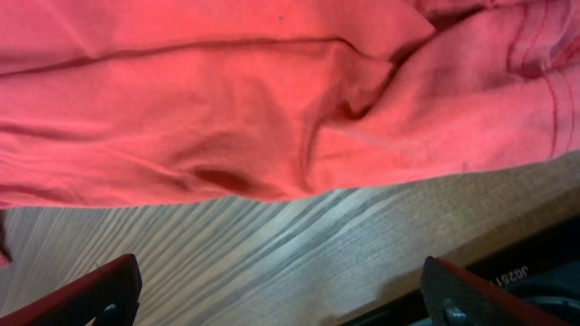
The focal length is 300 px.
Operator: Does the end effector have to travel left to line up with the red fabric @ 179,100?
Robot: yes
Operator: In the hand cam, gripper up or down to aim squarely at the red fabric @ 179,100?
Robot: up
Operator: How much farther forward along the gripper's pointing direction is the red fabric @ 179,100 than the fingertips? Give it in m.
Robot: approx. 0.107 m
